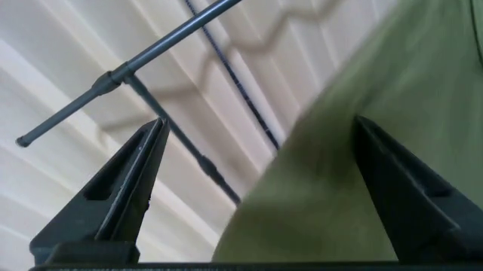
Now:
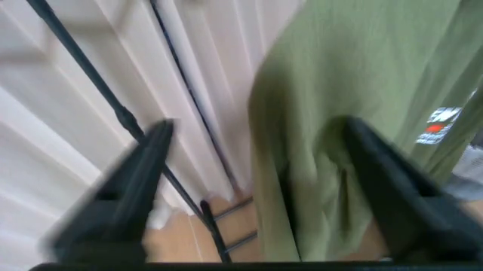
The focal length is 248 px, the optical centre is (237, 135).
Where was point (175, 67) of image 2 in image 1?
[250, 112]
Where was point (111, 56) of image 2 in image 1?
[197, 110]
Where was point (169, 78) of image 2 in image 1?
[246, 123]
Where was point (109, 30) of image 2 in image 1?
[194, 90]
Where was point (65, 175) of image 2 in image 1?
[169, 212]
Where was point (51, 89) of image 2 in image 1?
hidden
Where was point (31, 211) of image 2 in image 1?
[146, 241]
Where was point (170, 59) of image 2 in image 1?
[244, 106]
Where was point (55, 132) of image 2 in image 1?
[159, 177]
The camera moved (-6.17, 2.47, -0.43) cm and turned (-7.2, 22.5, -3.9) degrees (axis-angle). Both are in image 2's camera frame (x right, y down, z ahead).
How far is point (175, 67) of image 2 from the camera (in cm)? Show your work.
In image 1: (250, 112)
Lens distortion: small
Without the rotation = (250, 112) rotated by (7.2, -22.5, 3.9) degrees = (151, 75)
Disparity in x = 151 − 175 = -24 px
Pixels from centre = 151 − 237 = -86 px
Depth = (focal length × move right − pixels from centre × move ahead) / disparity = (248 × (-6.17) − (-86) × (-0.43)) / (-24) = (-1530.16 − 36.98) / (-24) = -1567.14 / (-24) = 65.3 cm
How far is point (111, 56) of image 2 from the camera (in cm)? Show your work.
In image 1: (197, 110)
Lens distortion: small
Without the rotation = (197, 110) rotated by (7.2, -22.5, 3.9) degrees = (85, 64)
Disparity in x = 85 − 111 = -26 px
Pixels from centre = 85 − 237 = -152 px
Depth = (focal length × move right − pixels from centre × move ahead) / disparity = (248 × (-6.17) − (-152) × (-0.43)) / (-26) = (-1530.16 − 65.36) / (-26) = -1595.52 / (-26) = 61.4 cm
